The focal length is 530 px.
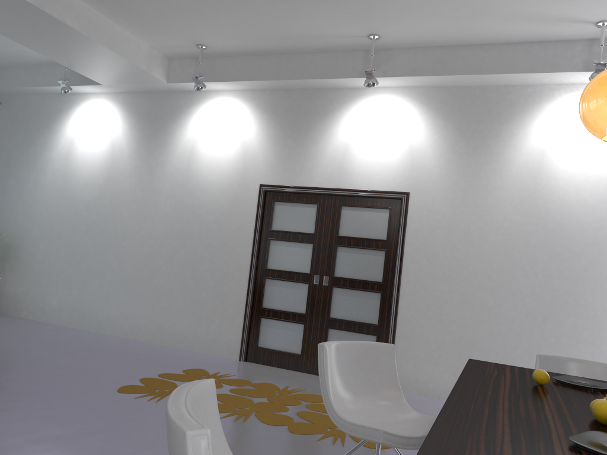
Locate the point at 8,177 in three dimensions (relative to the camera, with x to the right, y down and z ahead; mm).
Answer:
(-4320, -734, 7700)

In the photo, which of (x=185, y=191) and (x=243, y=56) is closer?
(x=243, y=56)

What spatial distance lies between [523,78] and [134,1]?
12.5ft

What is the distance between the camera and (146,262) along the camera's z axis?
666 cm

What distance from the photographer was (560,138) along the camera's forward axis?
5.06 metres

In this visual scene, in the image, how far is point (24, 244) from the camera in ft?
24.4

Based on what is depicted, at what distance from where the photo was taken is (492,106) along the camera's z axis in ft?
17.4

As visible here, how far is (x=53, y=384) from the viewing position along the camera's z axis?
4.24m

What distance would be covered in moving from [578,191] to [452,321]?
1.71m

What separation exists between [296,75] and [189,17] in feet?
4.18

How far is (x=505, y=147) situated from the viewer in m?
5.23

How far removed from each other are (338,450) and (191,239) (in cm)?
364

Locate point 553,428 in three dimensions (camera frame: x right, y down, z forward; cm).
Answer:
(77, 62, 162)

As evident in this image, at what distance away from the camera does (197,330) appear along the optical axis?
20.6 ft

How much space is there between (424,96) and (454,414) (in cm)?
447

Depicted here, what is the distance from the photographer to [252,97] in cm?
634

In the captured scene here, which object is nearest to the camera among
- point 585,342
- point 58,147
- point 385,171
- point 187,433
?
point 187,433

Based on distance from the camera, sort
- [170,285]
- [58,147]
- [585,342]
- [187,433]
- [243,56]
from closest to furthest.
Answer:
1. [187,433]
2. [585,342]
3. [243,56]
4. [170,285]
5. [58,147]

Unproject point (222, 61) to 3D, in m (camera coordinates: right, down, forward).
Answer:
(-0.95, -1.96, 6.19)

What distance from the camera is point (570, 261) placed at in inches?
194

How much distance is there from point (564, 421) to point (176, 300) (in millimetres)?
5308

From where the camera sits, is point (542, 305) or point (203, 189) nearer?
point (542, 305)

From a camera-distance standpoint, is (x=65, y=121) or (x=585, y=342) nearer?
(x=585, y=342)
